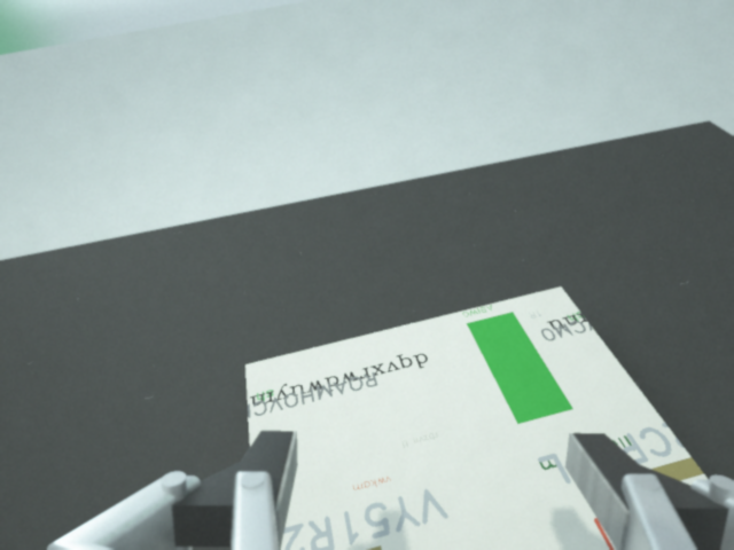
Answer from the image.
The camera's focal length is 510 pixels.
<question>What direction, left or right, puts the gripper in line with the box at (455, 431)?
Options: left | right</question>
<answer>right</answer>
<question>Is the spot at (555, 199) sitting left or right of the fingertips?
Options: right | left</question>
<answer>right</answer>
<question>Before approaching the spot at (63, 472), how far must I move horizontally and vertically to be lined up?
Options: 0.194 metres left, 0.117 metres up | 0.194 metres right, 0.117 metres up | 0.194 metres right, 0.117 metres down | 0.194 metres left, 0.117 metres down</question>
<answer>0.194 metres left, 0.117 metres down</answer>
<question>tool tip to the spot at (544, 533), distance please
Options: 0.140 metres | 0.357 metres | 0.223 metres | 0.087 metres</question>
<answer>0.140 metres</answer>
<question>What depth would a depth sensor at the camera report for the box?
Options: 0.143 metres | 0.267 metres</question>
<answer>0.267 metres</answer>
